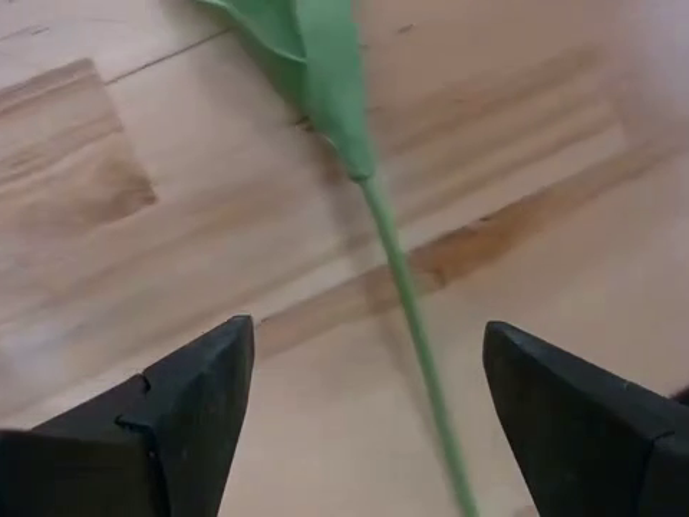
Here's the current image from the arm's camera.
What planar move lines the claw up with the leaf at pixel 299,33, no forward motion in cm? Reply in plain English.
Before approaching the leaf at pixel 299,33, the arm must first move 2.0 cm left and 7.2 cm up.

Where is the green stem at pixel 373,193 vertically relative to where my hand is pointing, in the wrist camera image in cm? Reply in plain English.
Looking through the wrist camera, the vertical separation between the gripper's forward line and the green stem at pixel 373,193 is 2.6 cm up.

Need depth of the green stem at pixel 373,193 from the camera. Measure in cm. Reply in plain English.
From the viewpoint of this photo, the green stem at pixel 373,193 is 14.7 cm away.

